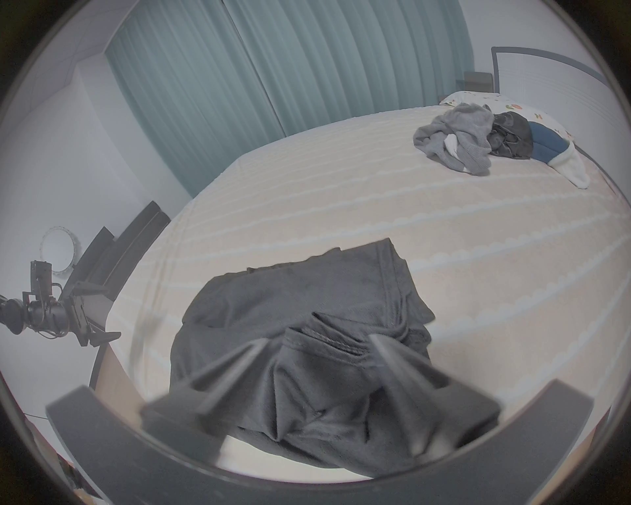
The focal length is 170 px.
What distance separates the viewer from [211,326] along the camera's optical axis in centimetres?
17.5

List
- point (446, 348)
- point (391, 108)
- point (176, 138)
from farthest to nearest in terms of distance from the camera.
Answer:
point (176, 138) → point (391, 108) → point (446, 348)

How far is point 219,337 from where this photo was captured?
0.155 metres

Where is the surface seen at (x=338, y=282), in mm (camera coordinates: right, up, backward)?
(25, -31, -178)

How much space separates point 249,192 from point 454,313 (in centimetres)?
56.3

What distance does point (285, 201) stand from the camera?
0.374m

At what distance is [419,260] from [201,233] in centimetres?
52.4

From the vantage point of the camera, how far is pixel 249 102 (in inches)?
43.48

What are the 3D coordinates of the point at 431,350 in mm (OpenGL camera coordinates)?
(104, -87, -122)

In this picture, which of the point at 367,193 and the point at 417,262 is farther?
the point at 367,193

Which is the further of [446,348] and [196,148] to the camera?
[196,148]

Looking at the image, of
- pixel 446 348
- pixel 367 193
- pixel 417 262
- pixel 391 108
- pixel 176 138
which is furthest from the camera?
pixel 176 138

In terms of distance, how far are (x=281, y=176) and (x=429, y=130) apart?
437mm

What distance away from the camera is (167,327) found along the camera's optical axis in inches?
9.59

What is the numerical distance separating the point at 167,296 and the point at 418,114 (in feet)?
3.958

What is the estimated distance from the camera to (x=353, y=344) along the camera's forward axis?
118 millimetres

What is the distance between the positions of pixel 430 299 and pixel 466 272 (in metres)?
0.057

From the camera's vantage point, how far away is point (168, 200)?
5.577ft

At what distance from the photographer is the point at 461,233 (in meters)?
0.180

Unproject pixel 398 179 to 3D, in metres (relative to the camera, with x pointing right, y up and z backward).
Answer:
(0.161, 0.142, -0.295)

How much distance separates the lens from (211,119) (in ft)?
3.988

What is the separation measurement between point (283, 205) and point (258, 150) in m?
0.994

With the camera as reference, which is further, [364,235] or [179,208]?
[179,208]
